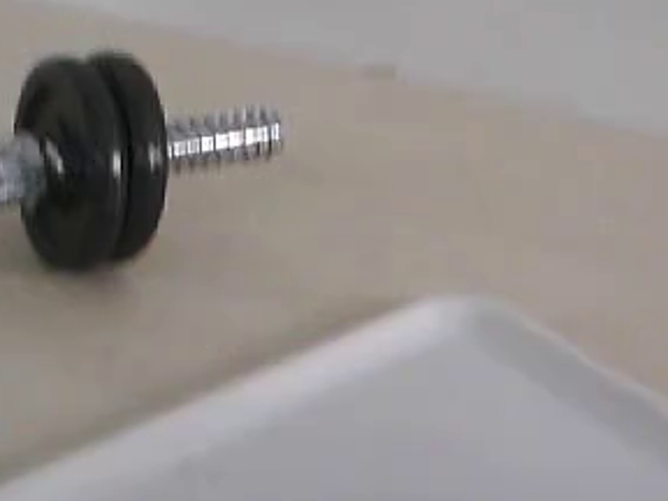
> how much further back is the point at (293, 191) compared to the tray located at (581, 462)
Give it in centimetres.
16.6
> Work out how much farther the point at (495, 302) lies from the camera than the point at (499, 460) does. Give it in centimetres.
7.4
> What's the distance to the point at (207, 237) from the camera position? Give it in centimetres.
52.7
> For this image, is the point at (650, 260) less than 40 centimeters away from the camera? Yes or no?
no
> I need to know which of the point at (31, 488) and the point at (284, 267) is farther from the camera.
point at (284, 267)
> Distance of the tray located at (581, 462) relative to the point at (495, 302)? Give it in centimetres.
9.3
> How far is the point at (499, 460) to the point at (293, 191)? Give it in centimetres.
21.3
